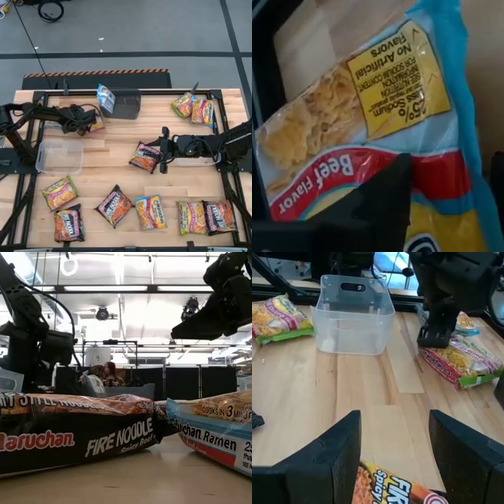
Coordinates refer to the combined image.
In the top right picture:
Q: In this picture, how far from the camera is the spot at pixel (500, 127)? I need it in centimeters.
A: 10 centimeters
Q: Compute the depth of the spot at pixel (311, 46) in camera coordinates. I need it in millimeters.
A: 180 millimeters
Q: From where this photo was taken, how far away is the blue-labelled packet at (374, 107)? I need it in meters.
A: 0.11 meters
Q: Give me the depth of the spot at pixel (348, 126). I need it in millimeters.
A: 116 millimeters
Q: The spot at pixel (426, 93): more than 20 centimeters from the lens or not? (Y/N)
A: N
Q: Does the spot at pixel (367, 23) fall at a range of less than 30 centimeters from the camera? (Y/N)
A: Y
